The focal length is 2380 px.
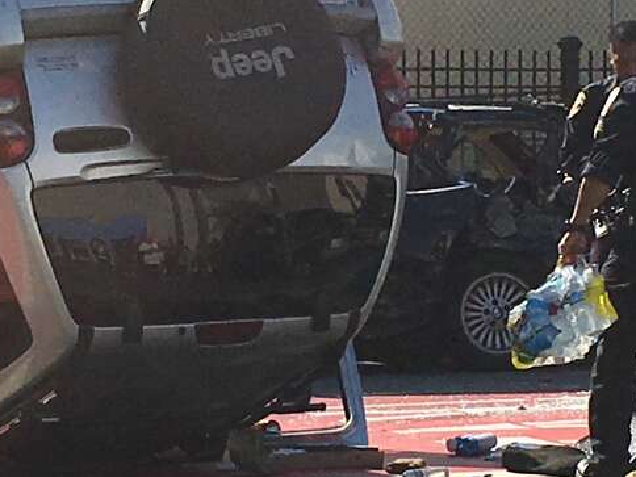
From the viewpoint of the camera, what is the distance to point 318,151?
8.12m

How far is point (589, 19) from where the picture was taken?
27.7m

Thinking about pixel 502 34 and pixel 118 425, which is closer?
pixel 118 425

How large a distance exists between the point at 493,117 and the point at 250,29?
19.9 ft

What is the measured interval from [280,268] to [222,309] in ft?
0.86

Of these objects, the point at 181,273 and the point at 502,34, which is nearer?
the point at 181,273

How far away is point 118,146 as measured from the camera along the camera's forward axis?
773cm

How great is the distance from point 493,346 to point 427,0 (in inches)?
554

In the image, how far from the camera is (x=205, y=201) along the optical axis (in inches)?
313

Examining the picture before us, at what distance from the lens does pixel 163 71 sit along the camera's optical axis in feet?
25.0

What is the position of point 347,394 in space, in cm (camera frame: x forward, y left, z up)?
(956, -12, -63)

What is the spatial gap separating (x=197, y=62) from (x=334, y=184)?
81cm

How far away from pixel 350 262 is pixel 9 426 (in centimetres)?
132

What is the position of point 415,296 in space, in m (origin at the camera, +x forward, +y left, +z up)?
(13.24, -0.54, -0.32)

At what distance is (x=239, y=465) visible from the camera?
935 centimetres

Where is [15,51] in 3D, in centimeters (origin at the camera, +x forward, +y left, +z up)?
(756, 97, 59)

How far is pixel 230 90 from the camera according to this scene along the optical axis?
7.72 meters

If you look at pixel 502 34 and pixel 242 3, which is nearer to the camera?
pixel 242 3

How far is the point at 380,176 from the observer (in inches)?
329

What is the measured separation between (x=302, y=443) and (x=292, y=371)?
46.3 inches

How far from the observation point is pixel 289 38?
25.9ft
